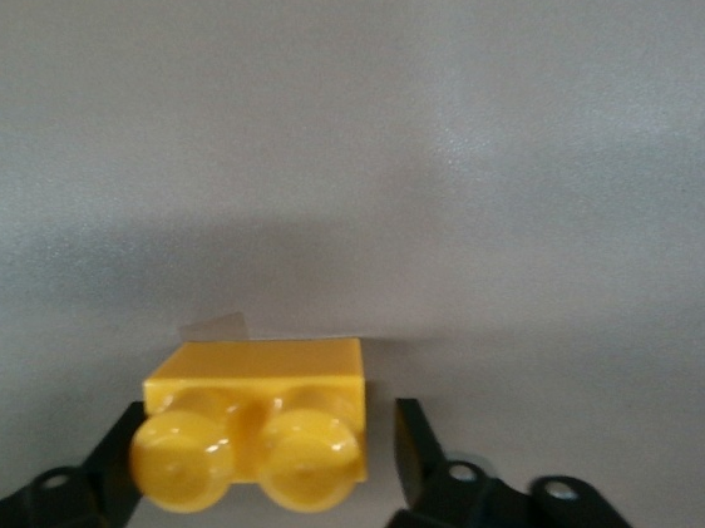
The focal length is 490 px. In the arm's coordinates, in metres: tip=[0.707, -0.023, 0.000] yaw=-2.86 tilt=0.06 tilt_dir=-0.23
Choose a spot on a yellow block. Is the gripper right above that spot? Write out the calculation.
Yellow block: pixel (266, 411)
Spot straight below the gripper: (277, 416)
Gap right in the image ≈ 0.001 m
Gap up in the image ≈ 0.014 m
Image right, in the arm's axes = (cos(yaw), sin(yaw)) = (cos(-2.86), sin(-2.86)) = (-0.961, -0.278)
Image up, in the arm's axes = (-sin(yaw), cos(yaw)) = (0.278, -0.961)
Move = gap right × image right + gap up × image up = 0.001 × (-0.961, -0.278) + 0.014 × (0.278, -0.961) = (0.003, -0.014) m
Target = tip + move = (0.707, -0.023) + (0.003, -0.014) = (0.710, -0.037) m
Distance to move = √(0.003² + (-0.014)²) = 0.014 m
Lined up (within 0.02 m)? 0.014 < 0.02, so yes
